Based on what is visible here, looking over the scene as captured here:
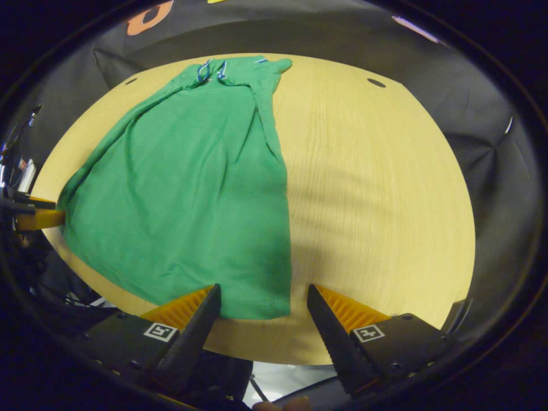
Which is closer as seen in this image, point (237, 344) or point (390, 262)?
point (237, 344)

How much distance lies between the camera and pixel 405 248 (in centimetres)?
15.4

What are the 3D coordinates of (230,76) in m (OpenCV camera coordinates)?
(-0.081, -0.297, 0.272)

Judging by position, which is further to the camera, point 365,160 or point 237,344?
point 365,160

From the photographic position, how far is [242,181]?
0.176m

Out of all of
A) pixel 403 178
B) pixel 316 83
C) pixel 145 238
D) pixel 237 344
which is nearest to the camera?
pixel 237 344

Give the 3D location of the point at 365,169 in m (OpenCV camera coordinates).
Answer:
(0.107, -0.047, 0.191)

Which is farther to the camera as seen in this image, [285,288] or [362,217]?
[362,217]

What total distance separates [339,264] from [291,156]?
0.135 meters

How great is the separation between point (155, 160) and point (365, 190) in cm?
24.7

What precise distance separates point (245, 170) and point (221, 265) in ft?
0.350

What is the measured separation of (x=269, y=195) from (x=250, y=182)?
2.4 cm

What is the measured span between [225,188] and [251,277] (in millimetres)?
98

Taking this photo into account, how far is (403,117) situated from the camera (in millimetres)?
253

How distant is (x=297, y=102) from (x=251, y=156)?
0.147 m

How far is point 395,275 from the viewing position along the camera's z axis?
0.143 meters

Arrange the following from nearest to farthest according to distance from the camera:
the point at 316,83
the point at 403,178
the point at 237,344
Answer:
the point at 237,344
the point at 403,178
the point at 316,83

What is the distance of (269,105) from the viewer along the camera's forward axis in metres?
0.226

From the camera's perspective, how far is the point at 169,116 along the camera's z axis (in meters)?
0.219

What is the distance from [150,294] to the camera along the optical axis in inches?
4.87

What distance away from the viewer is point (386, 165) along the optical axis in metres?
0.196

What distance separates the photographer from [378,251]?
15.3cm

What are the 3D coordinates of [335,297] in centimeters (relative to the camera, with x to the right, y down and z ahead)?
(4.7, 7.7, 11.5)
